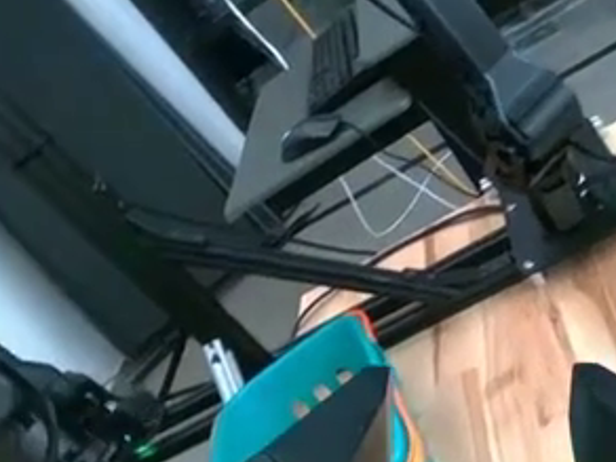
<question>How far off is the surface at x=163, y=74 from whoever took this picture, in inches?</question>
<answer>~145.3 in</answer>
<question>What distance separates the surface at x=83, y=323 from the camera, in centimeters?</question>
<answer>~340.6 cm</answer>
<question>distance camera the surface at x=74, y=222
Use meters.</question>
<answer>~0.652 m</answer>
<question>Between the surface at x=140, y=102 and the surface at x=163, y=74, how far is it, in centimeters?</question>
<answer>~32.9 cm</answer>
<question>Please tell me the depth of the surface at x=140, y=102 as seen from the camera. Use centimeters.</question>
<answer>~342.5 cm</answer>
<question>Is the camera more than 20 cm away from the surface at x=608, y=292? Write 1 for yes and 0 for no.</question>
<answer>1</answer>
